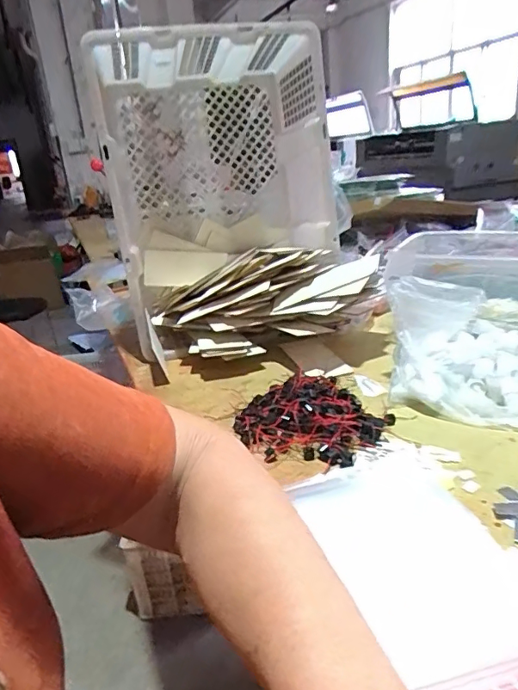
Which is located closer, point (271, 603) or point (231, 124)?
point (271, 603)

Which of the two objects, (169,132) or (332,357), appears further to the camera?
(169,132)

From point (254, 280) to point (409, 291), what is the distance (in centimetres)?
23.2

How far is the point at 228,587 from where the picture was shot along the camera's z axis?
26.0cm

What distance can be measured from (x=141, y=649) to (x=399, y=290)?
1048mm

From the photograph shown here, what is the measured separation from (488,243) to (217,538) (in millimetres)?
747

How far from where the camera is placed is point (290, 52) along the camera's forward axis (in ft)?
2.74

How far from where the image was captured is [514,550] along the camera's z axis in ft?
1.24

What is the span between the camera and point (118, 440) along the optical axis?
0.28 meters

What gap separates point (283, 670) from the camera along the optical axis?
21.7 cm

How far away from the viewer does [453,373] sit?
0.60 metres

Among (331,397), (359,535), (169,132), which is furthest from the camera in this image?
(169,132)

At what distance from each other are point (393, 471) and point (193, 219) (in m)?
0.66

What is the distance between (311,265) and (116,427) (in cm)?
55.9

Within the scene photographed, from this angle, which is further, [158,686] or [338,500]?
[158,686]

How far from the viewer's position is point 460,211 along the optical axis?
131.8 centimetres

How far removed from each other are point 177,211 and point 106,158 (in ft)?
0.62

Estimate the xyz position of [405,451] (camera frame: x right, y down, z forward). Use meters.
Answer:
(0.150, 0.109, 0.510)

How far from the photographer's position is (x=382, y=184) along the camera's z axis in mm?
1648

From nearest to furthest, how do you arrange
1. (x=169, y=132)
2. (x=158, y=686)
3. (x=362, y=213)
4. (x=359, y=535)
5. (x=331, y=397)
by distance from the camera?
1. (x=359, y=535)
2. (x=331, y=397)
3. (x=169, y=132)
4. (x=158, y=686)
5. (x=362, y=213)

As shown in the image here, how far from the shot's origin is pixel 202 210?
0.95m

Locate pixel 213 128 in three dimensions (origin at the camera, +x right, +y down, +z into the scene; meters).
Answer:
(-0.089, -0.424, 0.978)

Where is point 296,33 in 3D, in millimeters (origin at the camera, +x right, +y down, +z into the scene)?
(60, -496, 793)
